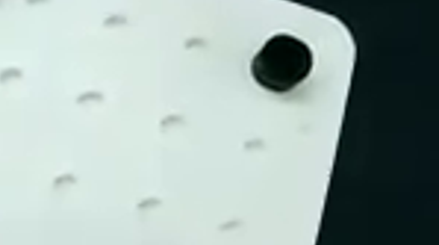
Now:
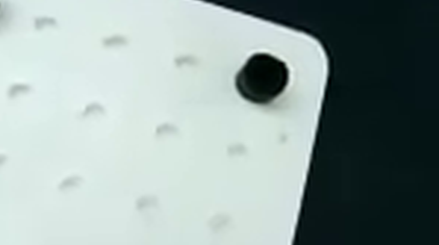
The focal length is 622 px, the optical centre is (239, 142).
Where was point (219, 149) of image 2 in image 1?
[233, 143]
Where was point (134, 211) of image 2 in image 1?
[135, 212]
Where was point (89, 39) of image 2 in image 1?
[88, 18]
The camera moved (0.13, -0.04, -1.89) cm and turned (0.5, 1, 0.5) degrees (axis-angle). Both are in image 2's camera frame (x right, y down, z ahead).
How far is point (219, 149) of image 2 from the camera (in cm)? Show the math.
Match in image 1: (233, 143)
Lens distortion: small
Corrected for the turn = (233, 143) rotated by (-0.5, -1, -0.5) degrees = (222, 149)
Disparity in x = 222 - 219 = 3 px, too small to triangulate
Depth ≈ 16.6 cm
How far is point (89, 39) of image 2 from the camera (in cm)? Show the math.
Match in image 1: (88, 18)
Lens distortion: too large to triangulate
Depth ≈ 16.2 cm
